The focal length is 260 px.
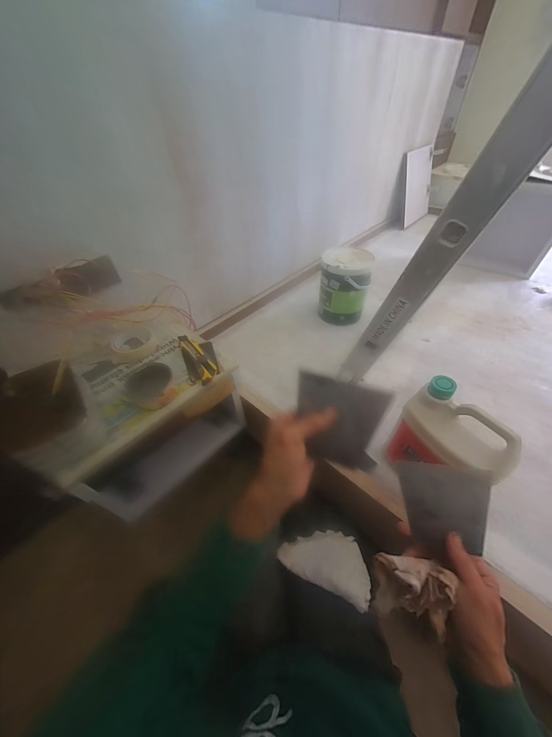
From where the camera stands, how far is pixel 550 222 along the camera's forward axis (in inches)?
39.84

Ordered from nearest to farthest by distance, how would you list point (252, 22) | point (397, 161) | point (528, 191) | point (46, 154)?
point (46, 154) < point (252, 22) < point (528, 191) < point (397, 161)

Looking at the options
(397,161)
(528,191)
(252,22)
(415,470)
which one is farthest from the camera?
(397,161)

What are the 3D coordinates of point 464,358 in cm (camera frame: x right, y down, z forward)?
(59.2, -3.2, 82.7)

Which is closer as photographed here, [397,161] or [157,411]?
[157,411]

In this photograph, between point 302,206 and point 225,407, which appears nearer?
point 225,407

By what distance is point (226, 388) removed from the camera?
22.75 inches

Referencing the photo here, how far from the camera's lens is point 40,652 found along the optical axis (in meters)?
0.742

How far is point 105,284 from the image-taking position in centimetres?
62.9

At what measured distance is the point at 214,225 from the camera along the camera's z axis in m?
0.791

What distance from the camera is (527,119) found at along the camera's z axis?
28.8 centimetres

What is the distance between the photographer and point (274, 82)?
2.313ft

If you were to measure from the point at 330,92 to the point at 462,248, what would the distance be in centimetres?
86.0

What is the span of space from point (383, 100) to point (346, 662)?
174.3 cm

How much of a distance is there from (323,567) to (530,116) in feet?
2.379

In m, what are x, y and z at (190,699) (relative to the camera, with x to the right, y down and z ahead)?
(-0.094, 0.365, 0.291)

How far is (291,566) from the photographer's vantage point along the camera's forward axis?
0.536 metres

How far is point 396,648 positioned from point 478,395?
627mm

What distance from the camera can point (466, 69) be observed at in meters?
1.546

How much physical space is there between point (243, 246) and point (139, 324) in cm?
44.7

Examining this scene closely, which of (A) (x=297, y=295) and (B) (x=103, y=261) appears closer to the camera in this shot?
(B) (x=103, y=261)

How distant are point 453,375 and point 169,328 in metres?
0.814

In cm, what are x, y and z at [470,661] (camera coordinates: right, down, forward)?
(20.6, 31.0, 27.9)
